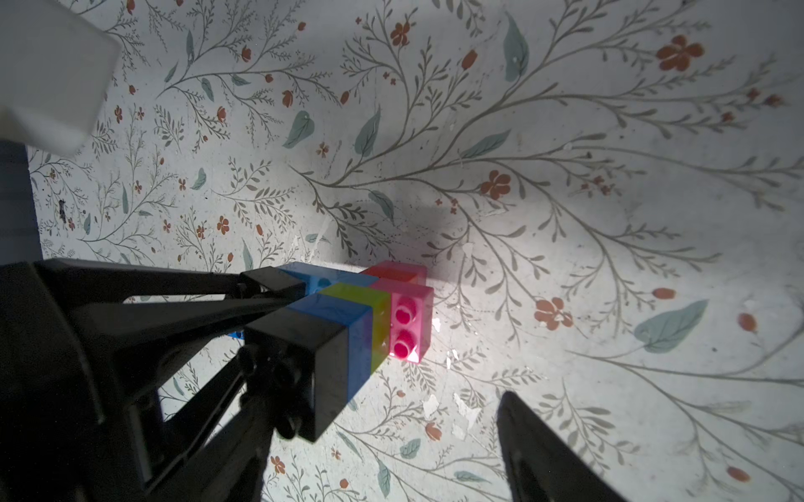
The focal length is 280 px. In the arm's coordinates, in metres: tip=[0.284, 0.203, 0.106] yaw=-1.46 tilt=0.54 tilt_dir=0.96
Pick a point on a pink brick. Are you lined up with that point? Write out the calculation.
Pink brick: pixel (411, 297)
Going straight down, the gripper lands at: (434, 341)
Error right in the image ≈ -0.009 m
Error up in the image ≈ 0.023 m
Image right, in the arm's axes = (cos(yaw), sin(yaw)) = (cos(-1.46), sin(-1.46)) = (0.111, -0.994)
Image up, in the arm's axes = (-sin(yaw), cos(yaw)) = (0.994, 0.111)
Move = error right * image right + error up * image up = -0.009 * (0.111, -0.994) + 0.023 * (0.994, 0.111) = (0.022, 0.011) m
New position = tip + move = (0.284, 0.203) + (0.022, 0.011) = (0.306, 0.214) m
Distance to move = sqrt(0.022^2 + 0.011^2) = 0.025 m
Lined up (within 0.02 m)? 0.025 >= 0.02, so no
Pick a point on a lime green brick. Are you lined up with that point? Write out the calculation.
Lime green brick: pixel (369, 297)
Going straight down, the gripper lands at: (434, 341)
Error right in the image ≈ -0.025 m
Error up in the image ≈ 0.024 m
Image right, in the arm's axes = (cos(yaw), sin(yaw)) = (cos(-1.46), sin(-1.46)) = (0.111, -0.994)
Image up, in the arm's axes = (-sin(yaw), cos(yaw)) = (0.994, 0.111)
Move = error right * image right + error up * image up = -0.025 * (0.111, -0.994) + 0.024 * (0.994, 0.111) = (0.021, 0.028) m
New position = tip + move = (0.284, 0.203) + (0.021, 0.028) = (0.305, 0.231) m
Distance to move = sqrt(0.021^2 + 0.028^2) = 0.035 m
Lined up (within 0.02 m)? 0.035 >= 0.02, so no
